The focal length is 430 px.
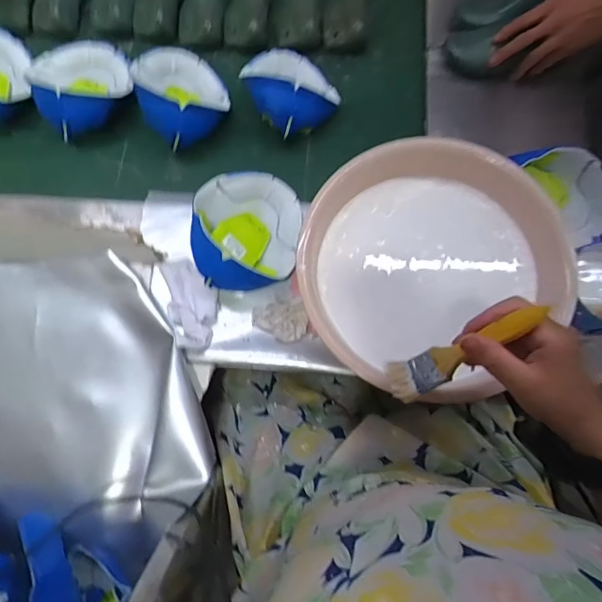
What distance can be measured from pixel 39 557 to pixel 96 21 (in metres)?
0.84

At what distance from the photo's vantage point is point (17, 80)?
779mm

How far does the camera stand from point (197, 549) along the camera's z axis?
1.802ft

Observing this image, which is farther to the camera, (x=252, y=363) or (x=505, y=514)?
(x=252, y=363)

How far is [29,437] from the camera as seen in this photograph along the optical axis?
55.5 cm

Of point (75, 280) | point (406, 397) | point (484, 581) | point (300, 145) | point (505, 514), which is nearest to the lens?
point (484, 581)

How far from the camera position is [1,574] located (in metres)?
0.41

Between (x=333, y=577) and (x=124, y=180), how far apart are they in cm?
65.2

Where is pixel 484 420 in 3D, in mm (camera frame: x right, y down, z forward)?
(248, 161, 582)

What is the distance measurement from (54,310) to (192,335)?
0.688ft

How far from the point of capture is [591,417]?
13.59 inches

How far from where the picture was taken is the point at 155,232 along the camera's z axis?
644 mm

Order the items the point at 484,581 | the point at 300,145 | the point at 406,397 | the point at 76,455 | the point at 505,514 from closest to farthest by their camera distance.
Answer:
the point at 484,581 → the point at 505,514 → the point at 406,397 → the point at 76,455 → the point at 300,145

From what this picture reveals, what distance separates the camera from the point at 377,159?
53.2 cm

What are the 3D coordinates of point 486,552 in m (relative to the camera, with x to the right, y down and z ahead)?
(0.120, 0.163, 0.280)

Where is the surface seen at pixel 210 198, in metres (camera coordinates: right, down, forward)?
(-0.123, -0.140, 0.587)

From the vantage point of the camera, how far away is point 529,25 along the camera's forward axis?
61.2 centimetres

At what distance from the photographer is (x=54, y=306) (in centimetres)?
61.5

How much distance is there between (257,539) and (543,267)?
1.543 feet

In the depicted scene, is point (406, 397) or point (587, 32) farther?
point (587, 32)

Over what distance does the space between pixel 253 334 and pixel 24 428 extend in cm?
31.9

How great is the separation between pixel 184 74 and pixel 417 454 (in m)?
0.71
